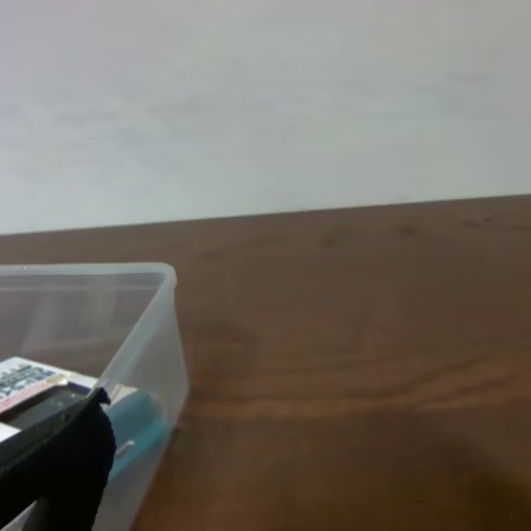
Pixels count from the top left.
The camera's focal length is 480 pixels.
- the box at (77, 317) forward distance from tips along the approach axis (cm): 22.2
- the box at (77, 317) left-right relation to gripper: left
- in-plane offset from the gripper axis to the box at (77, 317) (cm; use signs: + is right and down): -18.8, 10.6
